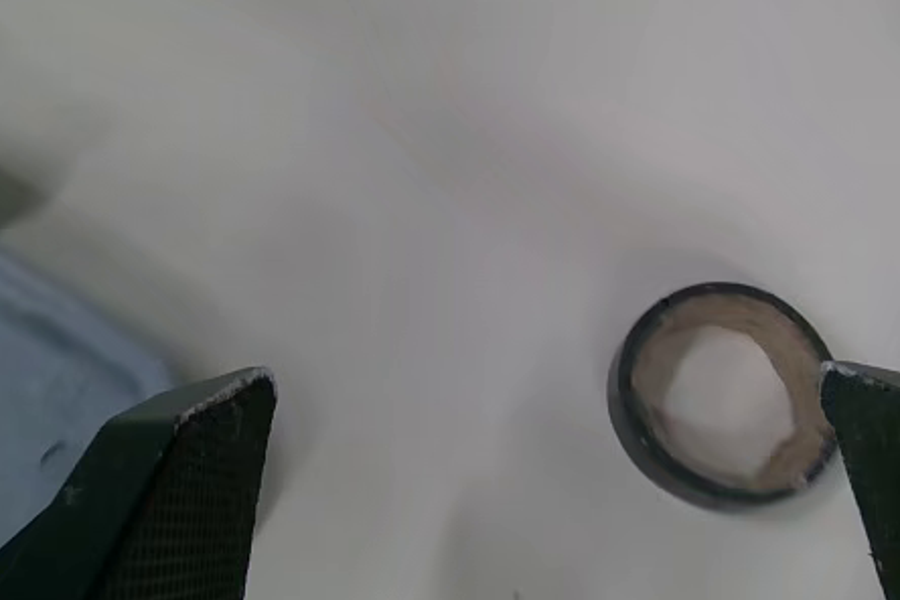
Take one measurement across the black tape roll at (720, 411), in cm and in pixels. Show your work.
Actual size ~ 4.4 cm
Opposite edges: (714, 282), (725, 507)
Apparent size = sqrt((725 - 714)**2 + (507 - 282)**2) = 225 px
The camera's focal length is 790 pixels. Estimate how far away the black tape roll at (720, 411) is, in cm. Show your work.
Depth = focal length * actual size / apparent size = 790 * 4.4 / 225 = 15.4 cm
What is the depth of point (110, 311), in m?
0.15
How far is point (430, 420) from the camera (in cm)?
14.9
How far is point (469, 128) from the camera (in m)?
0.17
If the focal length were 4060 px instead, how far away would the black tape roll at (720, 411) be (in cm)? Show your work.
Depth = focal length * actual size / apparent size = 4060 * 4.4 / 225 = 79.4 cm
